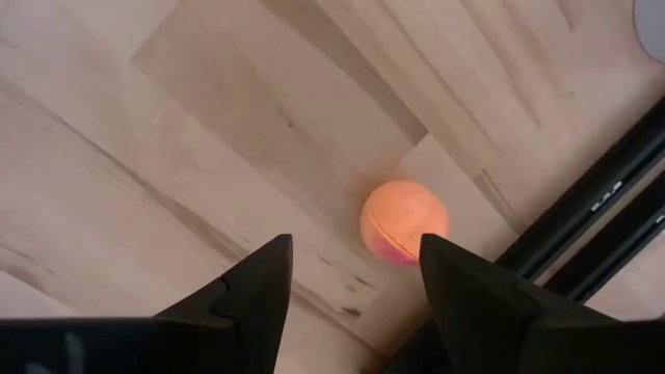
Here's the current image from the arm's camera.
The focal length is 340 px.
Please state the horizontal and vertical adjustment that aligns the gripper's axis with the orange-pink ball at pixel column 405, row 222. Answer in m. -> right: 0.030, then down: 0.026
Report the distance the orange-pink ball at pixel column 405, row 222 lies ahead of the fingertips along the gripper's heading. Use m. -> 0.070
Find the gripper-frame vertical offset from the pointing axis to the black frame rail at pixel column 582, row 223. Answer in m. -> down: 0.051
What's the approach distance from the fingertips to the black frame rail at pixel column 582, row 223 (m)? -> 0.120
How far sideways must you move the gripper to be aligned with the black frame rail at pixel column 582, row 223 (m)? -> right: 0.169
